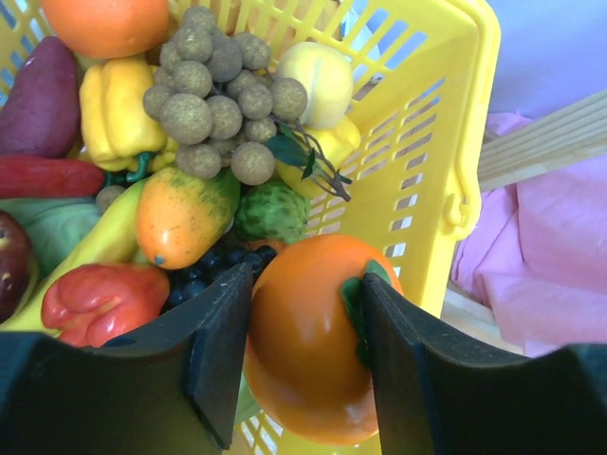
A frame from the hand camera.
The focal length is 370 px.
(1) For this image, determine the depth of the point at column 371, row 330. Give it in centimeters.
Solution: 12.0
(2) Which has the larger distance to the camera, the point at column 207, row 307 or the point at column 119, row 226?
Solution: point at column 119, row 226
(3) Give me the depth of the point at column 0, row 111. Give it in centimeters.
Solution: 25.8
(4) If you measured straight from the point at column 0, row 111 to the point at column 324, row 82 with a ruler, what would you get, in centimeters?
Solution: 23.0
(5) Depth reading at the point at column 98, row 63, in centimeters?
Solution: 27.6
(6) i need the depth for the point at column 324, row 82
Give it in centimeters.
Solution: 26.4
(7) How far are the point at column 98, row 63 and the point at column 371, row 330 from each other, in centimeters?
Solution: 28.6
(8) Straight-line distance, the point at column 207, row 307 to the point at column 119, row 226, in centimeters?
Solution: 19.5
